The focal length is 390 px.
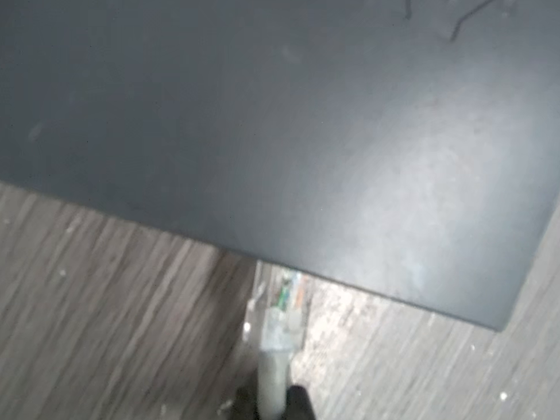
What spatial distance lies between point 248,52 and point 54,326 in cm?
6.9

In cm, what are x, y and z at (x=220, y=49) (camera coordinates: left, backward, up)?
(1.0, -6.2, 2.5)

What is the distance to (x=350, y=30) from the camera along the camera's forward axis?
0.068m

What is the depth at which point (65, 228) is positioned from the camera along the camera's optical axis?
8.1 cm

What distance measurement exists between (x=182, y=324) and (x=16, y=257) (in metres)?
0.038

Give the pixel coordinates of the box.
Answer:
[179,69]

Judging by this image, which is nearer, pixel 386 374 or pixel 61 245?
pixel 61 245

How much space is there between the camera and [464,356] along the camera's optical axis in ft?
0.375

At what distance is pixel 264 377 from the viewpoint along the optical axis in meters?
0.083

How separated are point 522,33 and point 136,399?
11.1cm

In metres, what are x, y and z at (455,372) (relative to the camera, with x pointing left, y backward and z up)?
(-0.050, -0.115, -0.043)

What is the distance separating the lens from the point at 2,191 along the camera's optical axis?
76 millimetres

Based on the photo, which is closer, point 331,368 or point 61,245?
point 61,245

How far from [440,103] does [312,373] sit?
0.069 m

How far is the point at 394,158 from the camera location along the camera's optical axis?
74 millimetres

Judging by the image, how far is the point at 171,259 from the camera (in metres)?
0.087

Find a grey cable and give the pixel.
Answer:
(272, 376)

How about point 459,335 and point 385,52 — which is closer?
point 385,52

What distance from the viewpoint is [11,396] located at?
85 millimetres
